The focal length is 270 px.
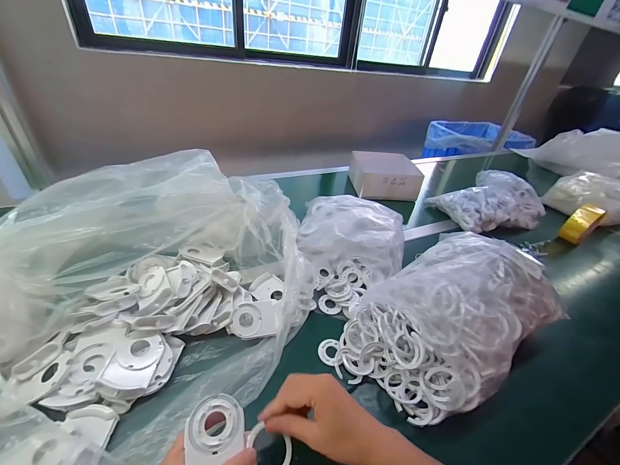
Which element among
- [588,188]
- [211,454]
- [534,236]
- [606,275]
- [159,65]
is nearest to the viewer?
[211,454]

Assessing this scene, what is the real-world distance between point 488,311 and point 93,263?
0.582 meters

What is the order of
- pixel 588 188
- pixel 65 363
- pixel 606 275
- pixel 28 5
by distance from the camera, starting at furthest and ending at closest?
pixel 28 5 → pixel 588 188 → pixel 606 275 → pixel 65 363

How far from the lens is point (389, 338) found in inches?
16.18

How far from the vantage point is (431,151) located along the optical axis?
79.12 inches

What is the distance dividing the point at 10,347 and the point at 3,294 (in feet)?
0.220

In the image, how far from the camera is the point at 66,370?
338 millimetres

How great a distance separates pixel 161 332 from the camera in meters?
0.409

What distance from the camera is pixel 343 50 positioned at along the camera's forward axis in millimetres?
1709

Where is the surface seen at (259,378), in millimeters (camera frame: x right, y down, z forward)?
(-74, 212, 395)

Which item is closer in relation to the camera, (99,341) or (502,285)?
(99,341)

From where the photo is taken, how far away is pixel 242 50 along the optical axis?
1482mm

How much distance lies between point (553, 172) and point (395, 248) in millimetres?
1256

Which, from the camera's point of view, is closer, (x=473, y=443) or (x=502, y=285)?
(x=502, y=285)

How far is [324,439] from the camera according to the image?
274mm

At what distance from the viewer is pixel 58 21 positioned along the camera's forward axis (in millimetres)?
1079

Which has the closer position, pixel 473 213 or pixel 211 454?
pixel 211 454

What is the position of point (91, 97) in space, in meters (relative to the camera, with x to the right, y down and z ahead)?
(-1.117, -0.689, 1.385)

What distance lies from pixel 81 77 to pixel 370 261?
1.631m

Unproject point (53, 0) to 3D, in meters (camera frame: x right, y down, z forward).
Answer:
(-0.977, -0.885, 1.033)

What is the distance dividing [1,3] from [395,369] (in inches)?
66.41

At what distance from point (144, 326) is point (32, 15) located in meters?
1.417

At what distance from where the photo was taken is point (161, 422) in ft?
1.107
